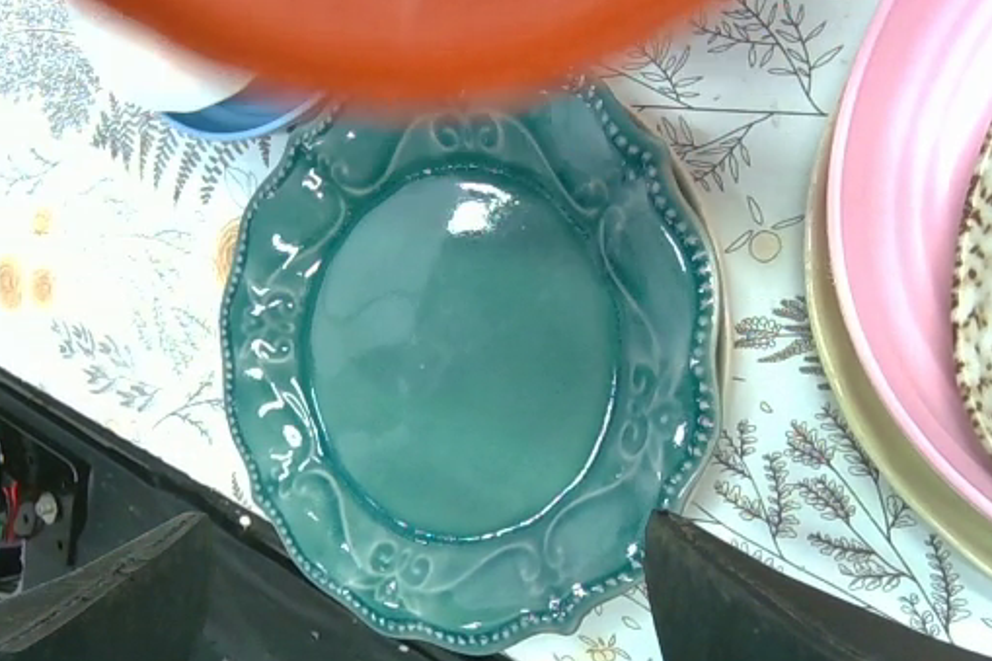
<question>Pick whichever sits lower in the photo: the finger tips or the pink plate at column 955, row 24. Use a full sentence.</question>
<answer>The finger tips are lower in the photo.</answer>
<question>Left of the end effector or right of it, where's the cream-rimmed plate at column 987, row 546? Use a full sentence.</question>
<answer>Compared with the jaws, the cream-rimmed plate at column 987, row 546 is off to the right.</answer>
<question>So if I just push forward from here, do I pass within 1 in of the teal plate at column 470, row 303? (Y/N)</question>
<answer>N.</answer>
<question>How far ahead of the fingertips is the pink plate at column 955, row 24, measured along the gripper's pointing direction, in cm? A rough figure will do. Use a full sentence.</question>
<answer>The approach-axis offset between the TCP and the pink plate at column 955, row 24 is 11 cm.</answer>
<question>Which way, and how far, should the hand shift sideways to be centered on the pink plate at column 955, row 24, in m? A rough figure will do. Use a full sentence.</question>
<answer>The horizontal offset in the image from the tool tip to the pink plate at column 955, row 24 is 0.12 m to the right.</answer>
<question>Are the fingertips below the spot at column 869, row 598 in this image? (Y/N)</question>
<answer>N.</answer>
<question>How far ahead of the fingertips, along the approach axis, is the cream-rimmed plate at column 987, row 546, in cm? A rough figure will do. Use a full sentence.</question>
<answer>The approach-axis offset between the TCP and the cream-rimmed plate at column 987, row 546 is 2 cm.</answer>
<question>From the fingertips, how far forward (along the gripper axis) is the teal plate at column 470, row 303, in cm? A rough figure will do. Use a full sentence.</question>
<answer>Moving straight along its axis, the tool tip reaches the level of the teal plate at column 470, row 303 after 13 cm.</answer>
